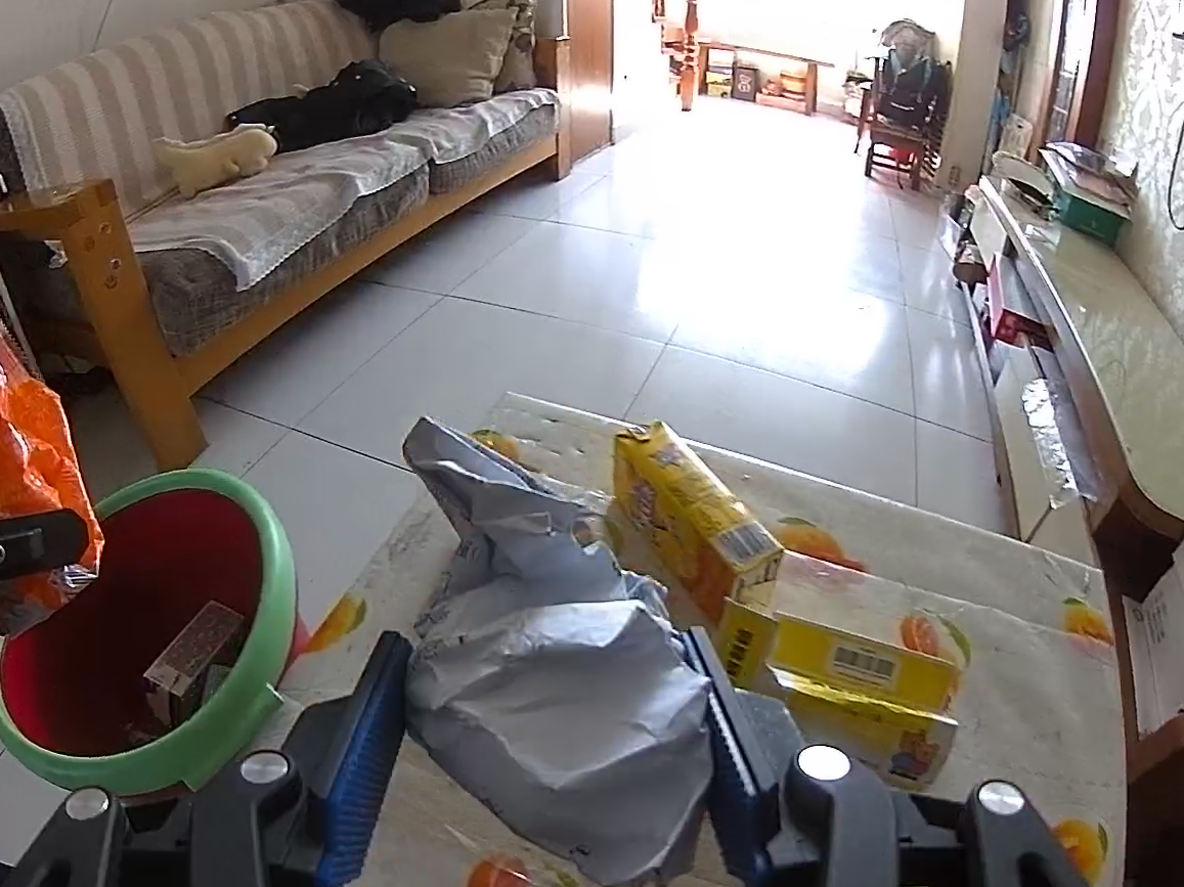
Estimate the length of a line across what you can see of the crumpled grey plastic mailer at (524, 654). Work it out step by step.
Real size ≈ 4.8 cm
Endpoints: (412, 655), (687, 653)
Size in the image = √((687 − 412)² + (655 − 653)²) = 275 px
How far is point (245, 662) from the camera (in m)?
0.302
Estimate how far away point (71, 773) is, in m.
0.242
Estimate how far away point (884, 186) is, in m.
2.493
